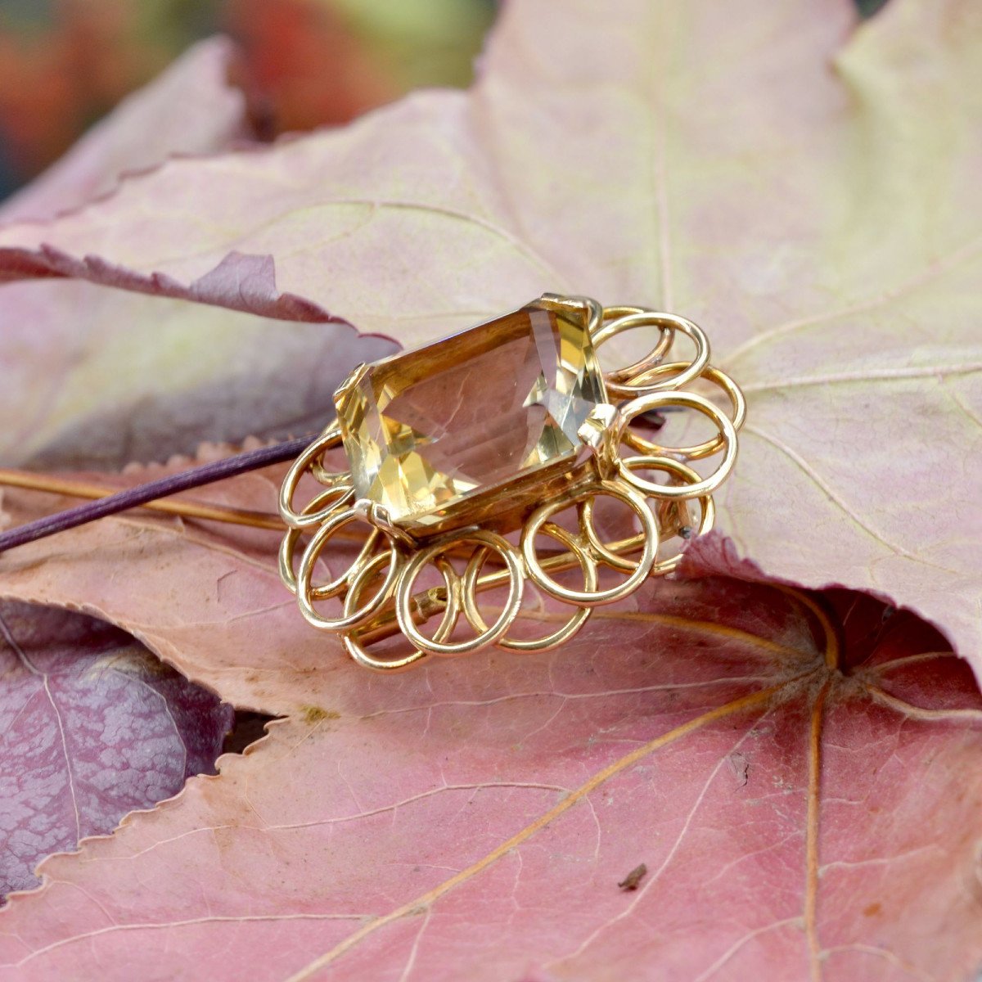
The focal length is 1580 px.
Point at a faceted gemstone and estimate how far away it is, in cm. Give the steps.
Location: (470, 412)
Opposite edges: (352, 468), (591, 350)
Size in pixels = sqrt((591 - 352)^2 + (468 - 350)^2) = 267 px
Real size ≈ 1.7 cm
Distance = focal length * real size / size in pixels = 1580 * 1.7 / 267 = 10.1 cm
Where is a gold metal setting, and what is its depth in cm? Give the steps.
Location: (511, 506)
Opposite edges: (290, 588), (727, 376)
Size in pixels = sqrt((727 - 290)^2 + (588 - 376)^2) = 486 px
Real size ≈ 3.1 cm
Distance = focal length * real size / size in pixels = 1580 * 3.1 / 486 = 10.1 cm
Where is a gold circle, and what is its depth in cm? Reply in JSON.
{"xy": [599, 594], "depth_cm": 9.6}
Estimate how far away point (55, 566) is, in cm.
10.8
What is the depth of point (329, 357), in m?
0.131
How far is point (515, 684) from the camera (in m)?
0.101
